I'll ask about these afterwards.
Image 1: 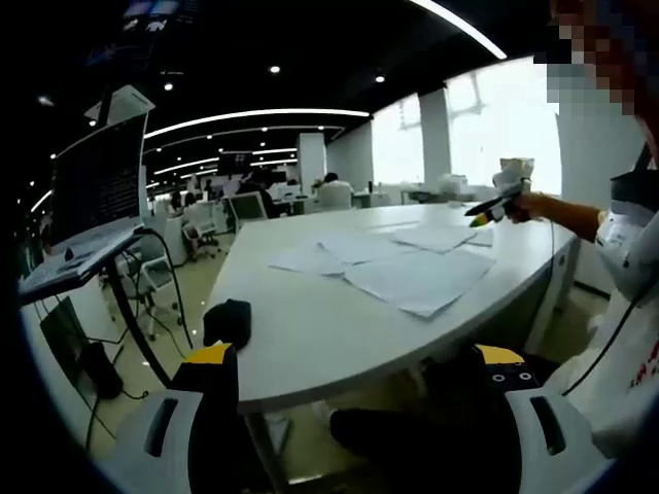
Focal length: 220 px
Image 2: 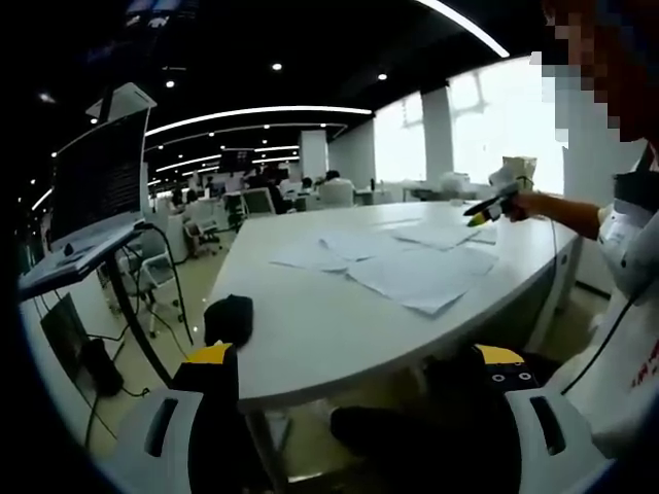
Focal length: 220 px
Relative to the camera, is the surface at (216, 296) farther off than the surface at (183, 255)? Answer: Nope.
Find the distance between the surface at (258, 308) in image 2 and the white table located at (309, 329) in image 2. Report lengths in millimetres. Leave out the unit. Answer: 92
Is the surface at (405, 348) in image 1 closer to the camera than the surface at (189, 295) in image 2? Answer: Yep.
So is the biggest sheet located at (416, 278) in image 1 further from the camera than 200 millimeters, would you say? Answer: Yep.
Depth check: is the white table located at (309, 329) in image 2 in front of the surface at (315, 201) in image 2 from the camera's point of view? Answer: Yep.
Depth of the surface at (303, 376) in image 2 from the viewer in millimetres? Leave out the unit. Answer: 167
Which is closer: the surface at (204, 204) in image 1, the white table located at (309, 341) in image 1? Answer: white table located at (309, 341) in image 1
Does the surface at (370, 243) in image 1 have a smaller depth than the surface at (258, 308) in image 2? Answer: Nope.
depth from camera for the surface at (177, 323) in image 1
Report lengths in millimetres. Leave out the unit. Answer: 1297
